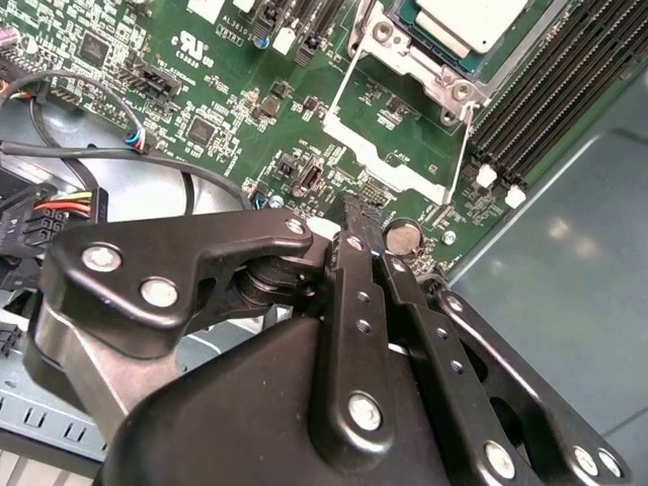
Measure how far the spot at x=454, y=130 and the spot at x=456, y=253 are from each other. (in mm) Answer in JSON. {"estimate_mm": 74}
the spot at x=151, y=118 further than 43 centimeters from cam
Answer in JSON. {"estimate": false}
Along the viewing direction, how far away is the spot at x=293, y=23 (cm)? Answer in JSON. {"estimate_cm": 17.0}
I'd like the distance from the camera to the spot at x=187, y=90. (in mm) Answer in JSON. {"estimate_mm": 194}
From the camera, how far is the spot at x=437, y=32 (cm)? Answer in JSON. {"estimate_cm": 17.5}
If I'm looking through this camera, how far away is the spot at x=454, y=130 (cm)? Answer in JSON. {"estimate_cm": 20.3}
